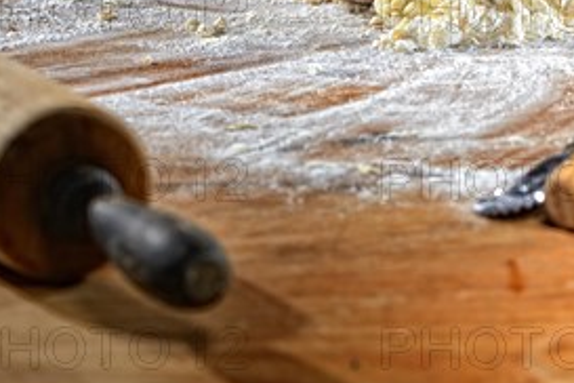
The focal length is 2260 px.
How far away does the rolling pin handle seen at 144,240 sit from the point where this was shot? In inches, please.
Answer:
about 32.4 in
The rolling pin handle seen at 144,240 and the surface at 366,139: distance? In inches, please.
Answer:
about 8.4 in
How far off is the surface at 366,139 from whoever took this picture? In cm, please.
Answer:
about 102.6 cm
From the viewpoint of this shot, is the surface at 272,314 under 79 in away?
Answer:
yes
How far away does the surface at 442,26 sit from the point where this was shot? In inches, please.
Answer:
about 45.5 in
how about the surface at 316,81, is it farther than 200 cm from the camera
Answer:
no
